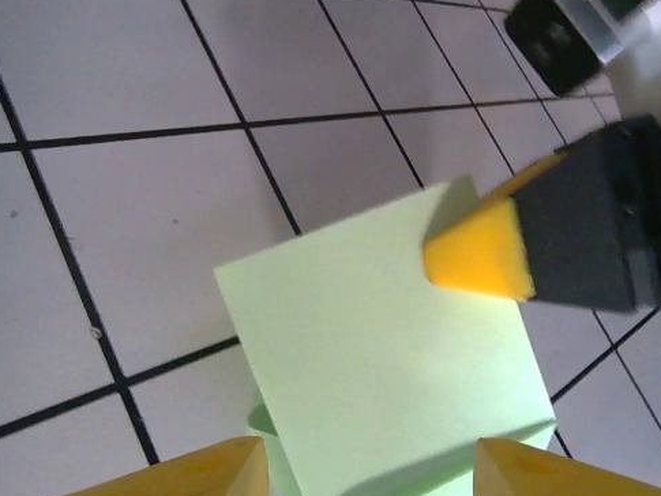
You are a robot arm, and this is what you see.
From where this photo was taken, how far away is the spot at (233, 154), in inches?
10.4 inches
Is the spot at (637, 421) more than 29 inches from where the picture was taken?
No
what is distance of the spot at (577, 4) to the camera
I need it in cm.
18.0 centimetres
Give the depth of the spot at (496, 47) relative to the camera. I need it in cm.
46.5 centimetres
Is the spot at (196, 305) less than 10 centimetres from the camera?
No
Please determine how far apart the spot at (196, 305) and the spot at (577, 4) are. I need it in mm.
178 millimetres
